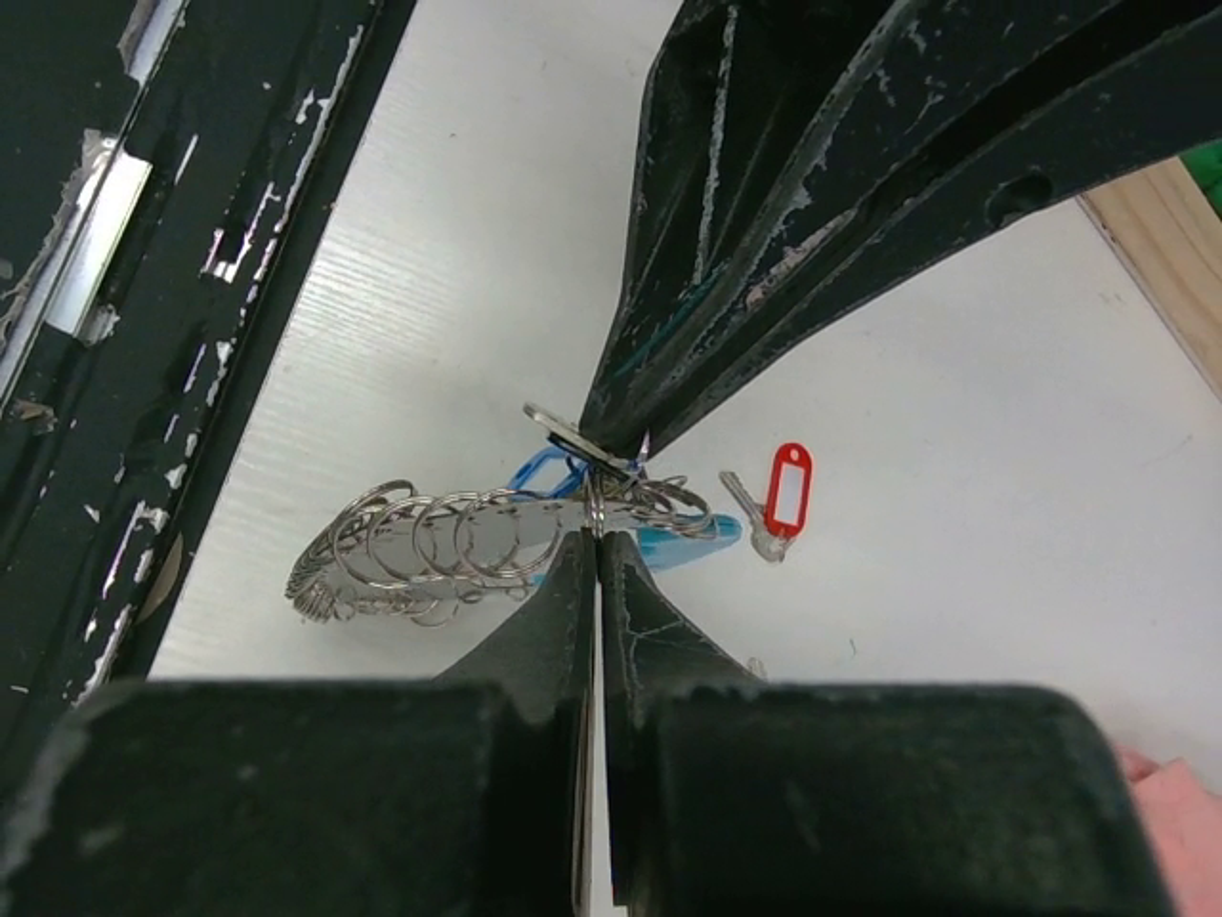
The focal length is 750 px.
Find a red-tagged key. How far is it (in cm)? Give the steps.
Location: (791, 467)
Edges: (782, 535), (797, 444)
Span in the image = sqrt((797 - 782)^2 + (535 - 444)^2) = 92 px
Physical span: about 4.7 cm
Depth = focal length * physical span / span in the image = 750 * 4.7 / 92 = 38.3 cm
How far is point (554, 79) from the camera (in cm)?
33.9
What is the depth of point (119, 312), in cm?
26.6
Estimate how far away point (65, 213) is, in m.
0.259
